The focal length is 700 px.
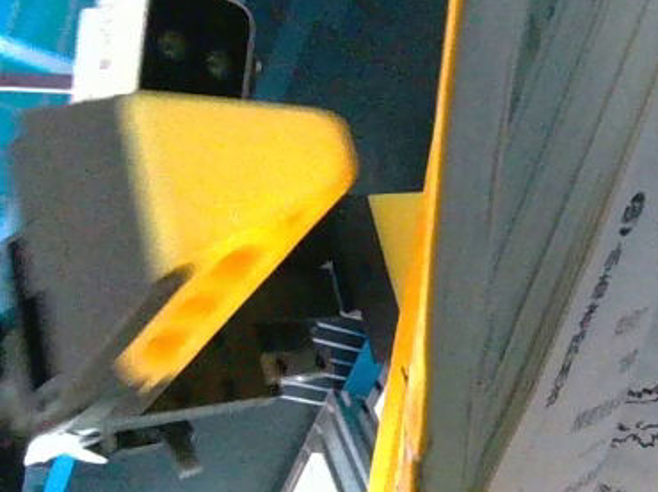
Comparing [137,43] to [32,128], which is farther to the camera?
[137,43]

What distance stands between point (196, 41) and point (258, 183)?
0.374ft

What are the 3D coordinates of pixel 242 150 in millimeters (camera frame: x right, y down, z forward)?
(-15, -17, 127)

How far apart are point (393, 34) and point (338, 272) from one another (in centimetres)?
41.3

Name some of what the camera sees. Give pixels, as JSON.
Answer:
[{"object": "yellow book", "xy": [555, 105]}]

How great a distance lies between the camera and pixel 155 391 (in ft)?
0.510

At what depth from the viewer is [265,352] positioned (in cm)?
21.2

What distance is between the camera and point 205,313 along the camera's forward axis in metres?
0.137

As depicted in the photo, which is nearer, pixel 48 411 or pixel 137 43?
pixel 48 411

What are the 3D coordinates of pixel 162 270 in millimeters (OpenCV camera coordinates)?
(-27, 4, 118)

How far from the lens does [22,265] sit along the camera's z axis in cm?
15.5

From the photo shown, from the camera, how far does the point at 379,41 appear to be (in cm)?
61.4

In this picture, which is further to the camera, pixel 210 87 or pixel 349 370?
pixel 349 370

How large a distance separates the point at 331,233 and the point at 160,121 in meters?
0.135

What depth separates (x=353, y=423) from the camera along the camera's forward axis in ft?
2.327

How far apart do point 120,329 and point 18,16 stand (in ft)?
1.601

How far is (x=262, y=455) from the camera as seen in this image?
774mm

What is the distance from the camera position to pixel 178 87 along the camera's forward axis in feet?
0.713
